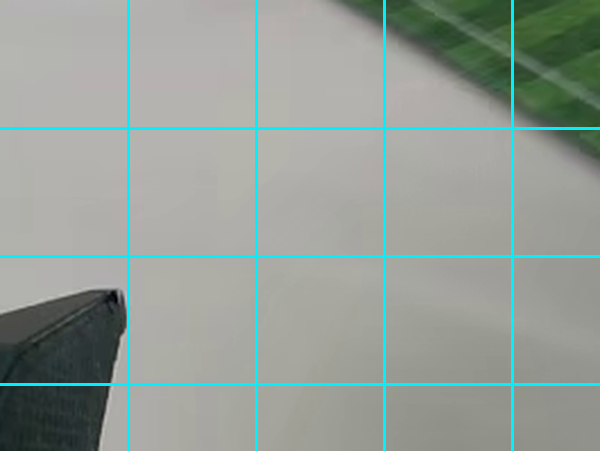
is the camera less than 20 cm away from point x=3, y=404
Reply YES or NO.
YES
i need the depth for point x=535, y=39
24.3 cm
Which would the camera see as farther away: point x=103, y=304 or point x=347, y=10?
point x=347, y=10
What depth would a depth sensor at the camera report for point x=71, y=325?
8.7 cm
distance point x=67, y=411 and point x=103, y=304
1.5 cm
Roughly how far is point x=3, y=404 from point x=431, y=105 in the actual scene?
17.5 cm
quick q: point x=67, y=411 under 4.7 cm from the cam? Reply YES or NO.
NO
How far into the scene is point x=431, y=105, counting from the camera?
23.0 cm
